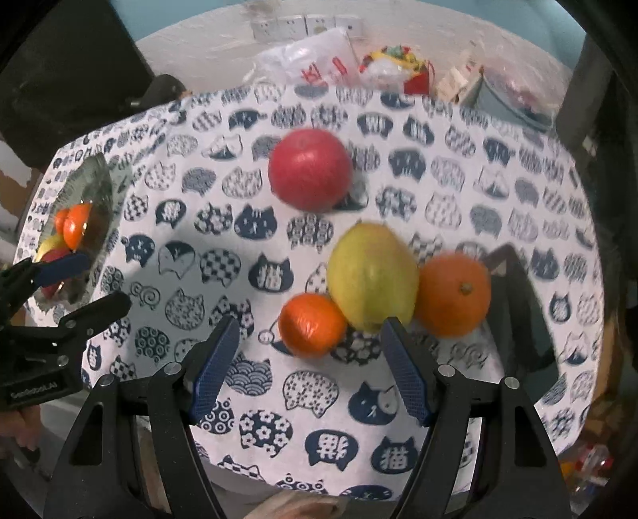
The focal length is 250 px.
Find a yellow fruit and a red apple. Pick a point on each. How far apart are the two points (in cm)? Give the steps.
Yellow fruit: pixel (373, 271), depth ≈ 13.8 cm
Red apple: pixel (311, 165), depth ≈ 17.1 cm
Difference across the image ≈ 8.3 cm
Depth difference = 17.1 - 13.8 = 3.3 cm
Distance = √(difference across the image² + depth difference²) = √(8.3² + 3.3²) = 8.9 cm
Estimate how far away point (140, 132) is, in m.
0.285
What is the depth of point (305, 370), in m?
0.178
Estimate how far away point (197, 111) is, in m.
0.261
